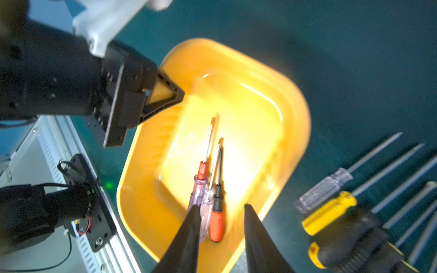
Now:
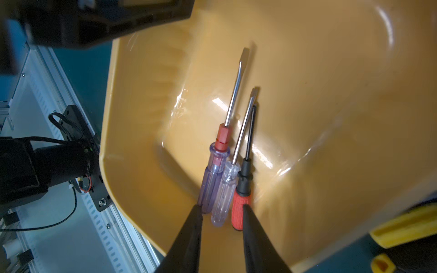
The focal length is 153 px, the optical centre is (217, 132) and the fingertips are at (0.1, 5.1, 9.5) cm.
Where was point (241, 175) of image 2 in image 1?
[215, 196]
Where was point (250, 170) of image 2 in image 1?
[221, 192]
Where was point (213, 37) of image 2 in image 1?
[195, 108]
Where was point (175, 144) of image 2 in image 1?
[168, 178]
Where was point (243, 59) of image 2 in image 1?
[212, 123]
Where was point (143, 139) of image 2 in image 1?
[147, 175]
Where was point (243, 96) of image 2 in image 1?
[214, 144]
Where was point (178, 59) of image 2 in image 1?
[174, 121]
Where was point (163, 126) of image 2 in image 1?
[160, 165]
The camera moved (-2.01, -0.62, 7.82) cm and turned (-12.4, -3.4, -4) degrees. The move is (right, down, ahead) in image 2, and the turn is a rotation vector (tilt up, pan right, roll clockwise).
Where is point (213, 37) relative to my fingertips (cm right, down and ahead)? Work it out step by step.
Match in image 1: (195, 108)
Lens distortion: small, but non-square pixels can throw off triangulation
Estimated depth ≈ 13.9 cm
Right of the camera ≈ -0.4 cm
Down from the camera ≈ -8.0 cm
From the fingertips = (right, down, depth) - fingertips = (-0.4, -8.0, 13.9) - (0.1, 5.1, 9.5) = (-0.5, -13.1, 4.4) cm
Between the fingers? no
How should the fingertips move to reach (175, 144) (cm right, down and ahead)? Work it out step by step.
Match in image 1: (168, 178)
Lens distortion: small
With the camera's turn undone = (168, 178) rotated by (12.4, 3.4, 4) degrees = (178, 140)
Disparity in y = 140 - 144 = -4 px, too small to triangulate
Estimated depth ≈ 18.5 cm
Right of the camera = (x - centre x) · depth / focal length = (175 - 217) · 18.5 / 153 = -5.1 cm
Down from the camera = (y - centre y) · depth / focal length = (144 - 132) · 18.5 / 153 = 1.5 cm
From the fingertips = (right, down, depth) - fingertips = (-5.1, 1.5, 18.5) - (0.1, 5.1, 9.5) = (-5.2, -3.6, 9.0) cm
Between the fingers? no
